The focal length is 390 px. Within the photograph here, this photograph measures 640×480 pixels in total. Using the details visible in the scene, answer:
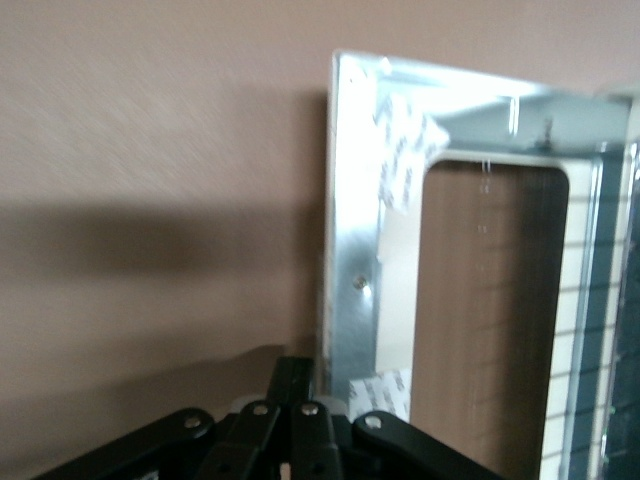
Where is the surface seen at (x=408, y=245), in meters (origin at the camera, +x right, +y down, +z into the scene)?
(0.034, 0.002, 0.157)

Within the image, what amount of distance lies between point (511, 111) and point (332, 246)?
102mm

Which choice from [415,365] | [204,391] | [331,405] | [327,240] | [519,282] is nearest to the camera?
[331,405]

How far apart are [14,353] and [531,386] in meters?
0.281

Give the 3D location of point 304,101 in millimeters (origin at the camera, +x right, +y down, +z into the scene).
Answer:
(-9, -61, 170)

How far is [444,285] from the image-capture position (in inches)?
8.45

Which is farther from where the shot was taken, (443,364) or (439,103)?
(443,364)

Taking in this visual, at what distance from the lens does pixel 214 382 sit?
167 millimetres

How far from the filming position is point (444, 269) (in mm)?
213

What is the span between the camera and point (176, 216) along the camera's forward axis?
0.502 ft

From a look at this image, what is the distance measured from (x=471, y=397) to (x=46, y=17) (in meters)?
0.272

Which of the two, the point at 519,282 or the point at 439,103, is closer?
the point at 439,103

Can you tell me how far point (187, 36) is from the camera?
14.8 cm

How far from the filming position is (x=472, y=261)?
0.726 feet

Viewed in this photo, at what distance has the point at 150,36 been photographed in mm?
142

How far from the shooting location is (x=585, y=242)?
7.76 inches

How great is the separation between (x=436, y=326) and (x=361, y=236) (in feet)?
0.321

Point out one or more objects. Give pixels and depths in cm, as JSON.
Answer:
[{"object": "door", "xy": [351, 250], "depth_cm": 14.6}]
